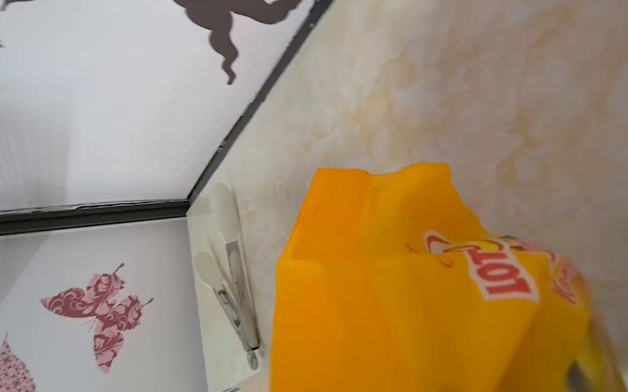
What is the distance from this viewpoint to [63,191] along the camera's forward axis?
2.376 feet

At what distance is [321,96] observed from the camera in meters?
0.367

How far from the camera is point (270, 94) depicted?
1.515ft

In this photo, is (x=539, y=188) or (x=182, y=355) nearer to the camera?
(x=539, y=188)

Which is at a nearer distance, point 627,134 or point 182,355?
point 627,134

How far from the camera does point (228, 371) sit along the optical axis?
661 millimetres

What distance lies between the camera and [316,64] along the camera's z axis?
37.1cm

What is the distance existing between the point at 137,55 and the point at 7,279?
1.779ft

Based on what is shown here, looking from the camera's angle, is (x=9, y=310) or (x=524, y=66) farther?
(x=9, y=310)

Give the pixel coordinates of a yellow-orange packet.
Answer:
[389,322]

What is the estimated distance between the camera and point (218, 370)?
70.8cm

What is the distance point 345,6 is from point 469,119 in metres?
0.163

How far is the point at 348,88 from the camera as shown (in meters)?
0.329

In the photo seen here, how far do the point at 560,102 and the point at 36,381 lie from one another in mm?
876

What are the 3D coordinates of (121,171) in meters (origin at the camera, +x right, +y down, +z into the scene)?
(-0.345, -0.043, 0.705)

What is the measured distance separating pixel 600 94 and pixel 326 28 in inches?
9.62

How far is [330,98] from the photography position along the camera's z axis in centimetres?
35.3

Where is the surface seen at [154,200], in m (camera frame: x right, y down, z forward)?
(-0.348, 0.007, 0.864)
